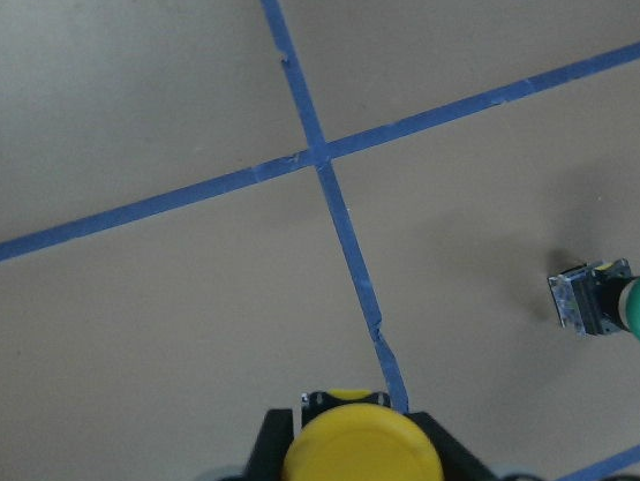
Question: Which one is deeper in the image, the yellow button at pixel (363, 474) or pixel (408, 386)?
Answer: My answer is pixel (408, 386).

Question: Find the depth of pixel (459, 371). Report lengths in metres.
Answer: Maybe 0.32 m.

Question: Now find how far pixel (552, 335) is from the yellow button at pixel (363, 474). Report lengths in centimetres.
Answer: It's about 24 cm.

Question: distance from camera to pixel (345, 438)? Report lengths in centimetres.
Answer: Approximately 14 cm.

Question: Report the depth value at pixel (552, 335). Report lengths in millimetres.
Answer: Somewhere near 329 mm.

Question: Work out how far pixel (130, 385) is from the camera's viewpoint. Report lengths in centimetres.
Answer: About 30 cm.

